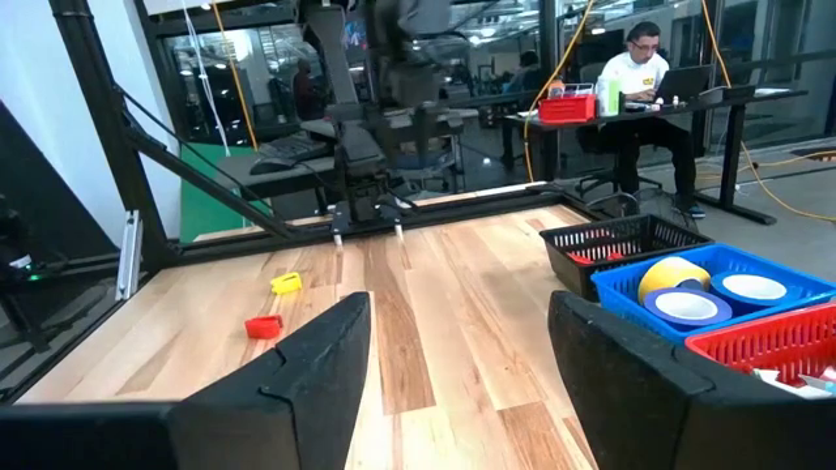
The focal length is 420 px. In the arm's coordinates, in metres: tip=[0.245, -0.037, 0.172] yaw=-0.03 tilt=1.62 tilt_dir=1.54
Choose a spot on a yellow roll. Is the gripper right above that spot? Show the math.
Yellow roll: at (674, 269)
Going straight down, the gripper lands: below the picture
Gap right in the picture ≈ 0.201 m
Gap up in the picture ≈ 0.259 m
Picture right, in the arm's axes = (cos(yaw), sin(yaw)) = (cos(-0.03), sin(-0.03)) = (1.000, -0.030)
Picture up, in the arm's axes = (-sin(yaw), cos(yaw)) = (0.030, 1.000)
Move = gap right × picture right + gap up × picture up = 0.201 × (1.000, -0.030) + 0.259 × (0.030, 1.000) = (0.209, 0.253) m
Target = tip + move = (0.245, -0.037) + (0.209, 0.253) = (0.454, 0.216) m
Distance to move = √(0.209² + 0.253²) = 0.328 m
Lined up (within 0.02 m)? 0.328 ≥ 0.02, so no
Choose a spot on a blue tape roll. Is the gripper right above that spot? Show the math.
Blue tape roll: at (686, 307)
Going straight down, the gripper lands: below the picture
Gap right in the picture ≈ 0.184 m
Gap up in the picture ≈ 0.209 m
Picture right, in the arm's axes = (cos(yaw), sin(yaw)) = (cos(-0.03), sin(-0.03)) = (1.000, -0.030)
Picture up, in the arm's axes = (-sin(yaw), cos(yaw)) = (0.030, 1.000)
Move = gap right × picture right + gap up × picture up = 0.184 × (1.000, -0.030) + 0.209 × (0.030, 1.000) = (0.190, 0.203) m
Target = tip + move = (0.245, -0.037) + (0.190, 0.203) = (0.435, 0.166) m
Distance to move = √(0.190² + 0.203²) = 0.278 m
Lined up (within 0.02 m)? 0.278 ≥ 0.02, so no
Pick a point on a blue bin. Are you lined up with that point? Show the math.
Blue bin: at (719, 259)
Going straight down, the gripper lands: below the picture
Gap right in the picture ≈ 0.265 m
Gap up in the picture ≈ 0.295 m
Picture right, in the arm's axes = (cos(yaw), sin(yaw)) = (cos(-0.03), sin(-0.03)) = (1.000, -0.030)
Picture up, in the arm's axes = (-sin(yaw), cos(yaw)) = (0.030, 1.000)
Move = gap right × picture right + gap up × picture up = 0.265 × (1.000, -0.030) + 0.295 × (0.030, 1.000) = (0.274, 0.287) m
Target = tip + move = (0.245, -0.037) + (0.274, 0.287) = (0.519, 0.250) m
Distance to move = √(0.274² + 0.287²) = 0.397 m
Lined up (within 0.02 m)? 0.397 ≥ 0.02, so no
